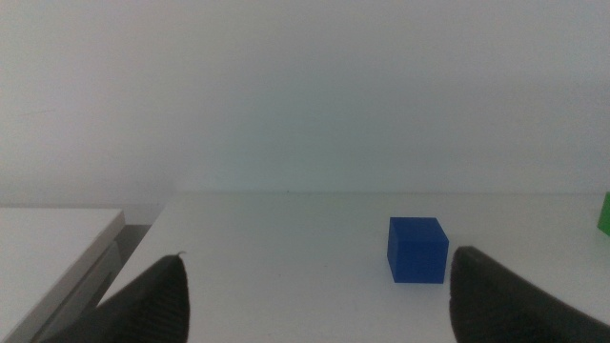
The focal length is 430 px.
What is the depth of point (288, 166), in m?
0.64
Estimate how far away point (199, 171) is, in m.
0.64
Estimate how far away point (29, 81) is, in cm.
59.2
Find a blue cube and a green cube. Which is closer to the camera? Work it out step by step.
Blue cube: pixel (417, 250), depth: about 43.5 cm
Green cube: pixel (604, 211), depth: about 54.5 cm
Compare the depths: 43.5 < 54.5
Answer: blue cube
